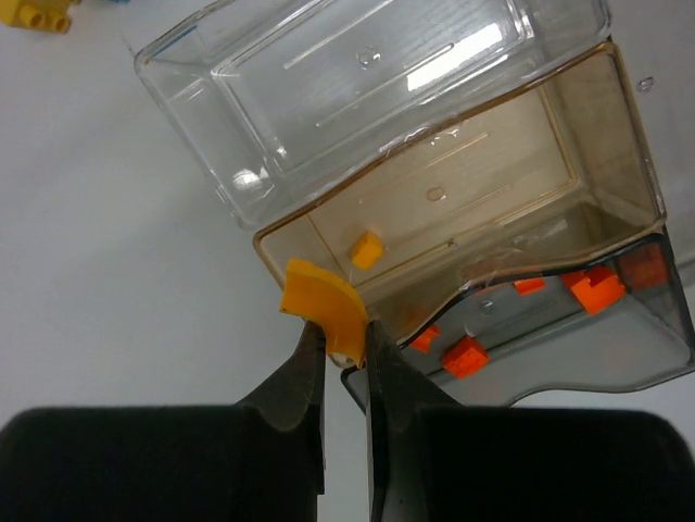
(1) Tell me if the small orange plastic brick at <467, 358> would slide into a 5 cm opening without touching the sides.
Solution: Yes
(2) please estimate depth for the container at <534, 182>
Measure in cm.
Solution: Approximately 23.3 cm
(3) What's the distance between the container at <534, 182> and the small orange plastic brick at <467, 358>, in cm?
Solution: Approximately 11.1 cm
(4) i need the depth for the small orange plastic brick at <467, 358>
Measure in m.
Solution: Approximately 0.264 m
